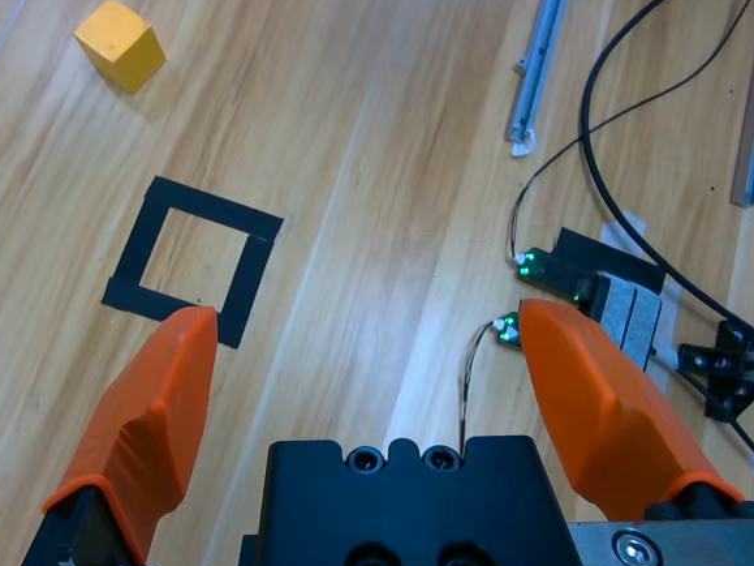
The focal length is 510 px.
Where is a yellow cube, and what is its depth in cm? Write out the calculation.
Location: (117, 41)
Endpoints: (97, 69), (144, 22)
Size in the image = sqrt((144 - 97)**2 + (69 - 22)**2) = 66 px
Actual size ~ 5.0 cm
Distance = focal length * actual size / size in the image = 510 * 5.0 / 66 = 38.6 cm
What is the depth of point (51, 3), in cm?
40.4
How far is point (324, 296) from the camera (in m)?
0.374
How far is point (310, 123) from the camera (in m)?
0.399
